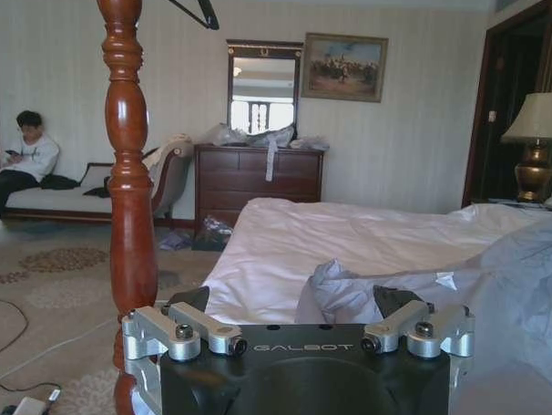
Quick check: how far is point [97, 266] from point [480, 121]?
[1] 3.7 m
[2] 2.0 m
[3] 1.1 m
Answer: [1] 3.7 m
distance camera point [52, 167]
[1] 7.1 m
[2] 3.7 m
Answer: [2] 3.7 m
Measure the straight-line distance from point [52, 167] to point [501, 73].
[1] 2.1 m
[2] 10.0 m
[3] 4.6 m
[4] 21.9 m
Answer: [3] 4.6 m
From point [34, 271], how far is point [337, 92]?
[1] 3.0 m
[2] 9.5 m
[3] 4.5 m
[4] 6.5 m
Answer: [1] 3.0 m
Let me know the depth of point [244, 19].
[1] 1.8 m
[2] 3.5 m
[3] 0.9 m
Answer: [2] 3.5 m
